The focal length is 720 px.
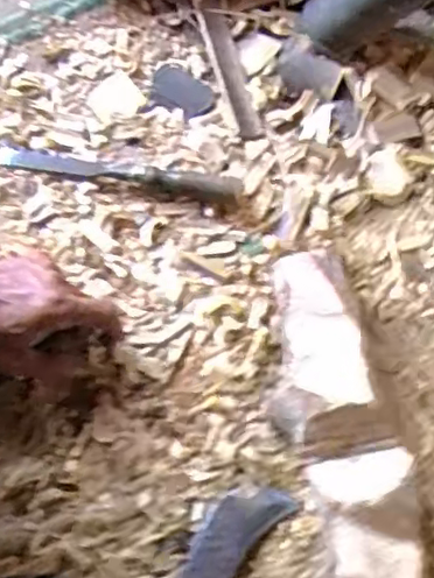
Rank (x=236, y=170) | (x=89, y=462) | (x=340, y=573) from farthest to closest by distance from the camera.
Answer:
(x=236, y=170) → (x=89, y=462) → (x=340, y=573)

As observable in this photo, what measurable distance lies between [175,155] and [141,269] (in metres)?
0.121

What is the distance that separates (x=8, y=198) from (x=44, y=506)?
27.6 cm

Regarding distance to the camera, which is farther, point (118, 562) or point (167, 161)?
point (167, 161)

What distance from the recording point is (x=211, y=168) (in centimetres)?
69.3

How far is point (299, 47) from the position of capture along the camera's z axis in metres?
0.728

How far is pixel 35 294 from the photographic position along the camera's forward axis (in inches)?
23.12

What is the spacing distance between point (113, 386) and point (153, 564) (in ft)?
0.460

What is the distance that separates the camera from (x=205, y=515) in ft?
2.022

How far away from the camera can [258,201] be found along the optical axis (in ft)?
2.262

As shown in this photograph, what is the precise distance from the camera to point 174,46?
29.15 inches

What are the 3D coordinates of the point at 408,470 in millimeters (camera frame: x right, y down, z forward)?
(151, 138, 595)

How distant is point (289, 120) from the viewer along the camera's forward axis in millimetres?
713

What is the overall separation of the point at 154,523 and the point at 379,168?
1.245 ft

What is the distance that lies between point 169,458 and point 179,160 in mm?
274

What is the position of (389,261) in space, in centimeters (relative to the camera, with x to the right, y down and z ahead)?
(16.3, -2.8, 68.6)

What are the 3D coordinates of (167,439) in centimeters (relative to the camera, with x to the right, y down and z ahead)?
(-4.1, 12.2, 63.0)

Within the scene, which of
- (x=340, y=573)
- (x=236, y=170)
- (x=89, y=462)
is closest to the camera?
(x=340, y=573)

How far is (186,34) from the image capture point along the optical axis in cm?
74.3

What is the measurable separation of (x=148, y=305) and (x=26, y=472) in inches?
6.61

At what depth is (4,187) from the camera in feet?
2.264

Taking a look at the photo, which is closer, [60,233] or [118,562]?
[118,562]

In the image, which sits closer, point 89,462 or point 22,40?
point 89,462
